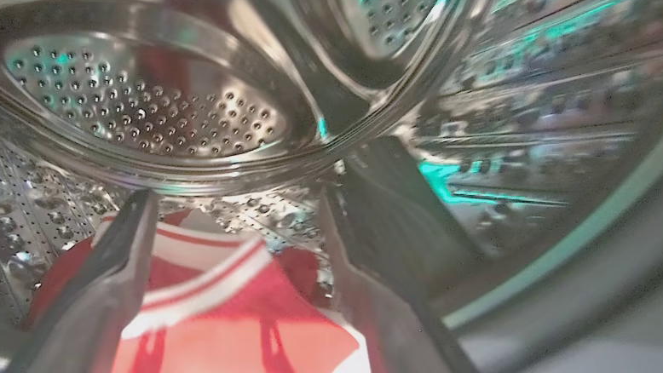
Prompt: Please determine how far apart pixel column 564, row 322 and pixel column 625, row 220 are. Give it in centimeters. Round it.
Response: 4 cm

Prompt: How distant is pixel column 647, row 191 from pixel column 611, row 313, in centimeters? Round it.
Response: 4 cm

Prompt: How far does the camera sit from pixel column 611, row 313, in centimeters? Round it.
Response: 15 cm

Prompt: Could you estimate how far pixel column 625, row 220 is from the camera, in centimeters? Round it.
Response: 15 cm

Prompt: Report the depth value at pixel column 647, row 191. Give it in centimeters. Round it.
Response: 15 cm

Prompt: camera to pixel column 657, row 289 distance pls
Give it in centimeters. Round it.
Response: 14 cm

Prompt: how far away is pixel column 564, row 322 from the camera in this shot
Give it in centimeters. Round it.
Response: 16 cm

